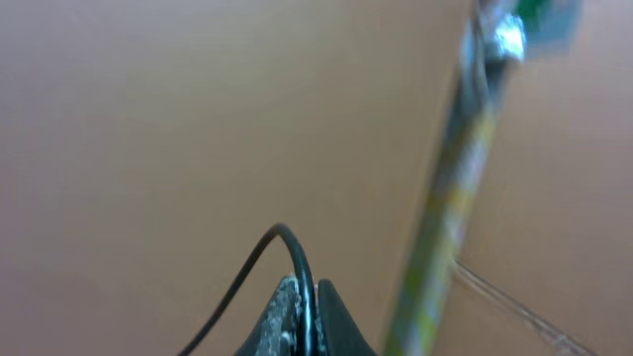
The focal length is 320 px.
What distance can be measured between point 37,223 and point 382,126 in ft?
1.160

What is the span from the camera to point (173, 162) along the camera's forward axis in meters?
0.312

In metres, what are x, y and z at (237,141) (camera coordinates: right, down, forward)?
(-0.077, -0.035, 0.325)

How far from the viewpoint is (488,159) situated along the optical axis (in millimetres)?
353

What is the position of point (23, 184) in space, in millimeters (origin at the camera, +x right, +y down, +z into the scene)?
(-258, 7, 283)

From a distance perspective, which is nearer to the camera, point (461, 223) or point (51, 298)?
point (51, 298)

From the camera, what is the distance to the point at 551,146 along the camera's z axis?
289 mm

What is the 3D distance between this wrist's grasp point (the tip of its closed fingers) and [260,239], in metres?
0.259

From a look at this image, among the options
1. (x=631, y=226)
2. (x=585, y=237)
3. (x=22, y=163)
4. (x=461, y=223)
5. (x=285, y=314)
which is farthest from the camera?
(x=461, y=223)

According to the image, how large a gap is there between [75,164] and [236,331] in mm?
239

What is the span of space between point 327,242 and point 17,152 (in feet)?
1.006

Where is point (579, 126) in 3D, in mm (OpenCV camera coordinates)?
(226, -43, 270)

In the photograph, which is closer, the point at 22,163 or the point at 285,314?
the point at 285,314

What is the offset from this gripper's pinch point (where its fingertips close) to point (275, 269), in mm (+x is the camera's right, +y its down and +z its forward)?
(-42, 69, 262)

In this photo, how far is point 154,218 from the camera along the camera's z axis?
1.040 ft

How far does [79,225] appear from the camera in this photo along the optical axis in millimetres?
301

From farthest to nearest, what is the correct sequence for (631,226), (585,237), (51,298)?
(51,298) > (585,237) > (631,226)

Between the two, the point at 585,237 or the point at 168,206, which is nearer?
the point at 585,237

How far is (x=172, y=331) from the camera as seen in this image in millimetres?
342

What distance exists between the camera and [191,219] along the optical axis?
327mm

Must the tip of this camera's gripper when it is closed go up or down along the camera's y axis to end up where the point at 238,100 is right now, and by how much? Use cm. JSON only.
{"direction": "up", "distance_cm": 11.0}

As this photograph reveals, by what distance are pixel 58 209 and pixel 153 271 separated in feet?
0.340

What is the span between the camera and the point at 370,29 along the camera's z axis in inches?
13.24

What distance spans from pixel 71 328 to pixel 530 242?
44.9 centimetres

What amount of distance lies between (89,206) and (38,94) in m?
0.105

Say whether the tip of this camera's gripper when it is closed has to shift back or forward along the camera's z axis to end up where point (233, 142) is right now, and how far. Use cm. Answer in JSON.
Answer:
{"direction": "forward", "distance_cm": 22.9}

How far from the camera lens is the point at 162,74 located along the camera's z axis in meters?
0.295
